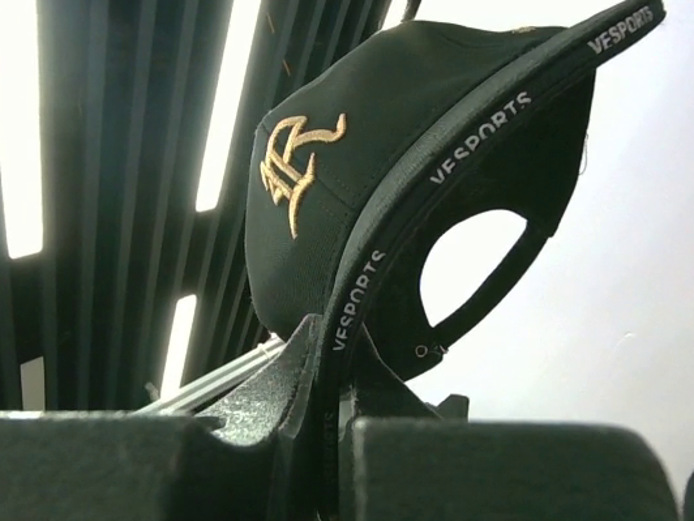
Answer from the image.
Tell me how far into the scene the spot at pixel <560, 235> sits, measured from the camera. 657 millimeters
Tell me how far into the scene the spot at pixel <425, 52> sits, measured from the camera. 130 millimeters
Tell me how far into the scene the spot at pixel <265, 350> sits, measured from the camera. 981 millimeters
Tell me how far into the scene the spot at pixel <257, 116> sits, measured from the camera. 2273 millimeters
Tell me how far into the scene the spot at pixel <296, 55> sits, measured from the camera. 2216 millimeters
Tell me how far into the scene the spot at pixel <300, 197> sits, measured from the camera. 129 millimeters
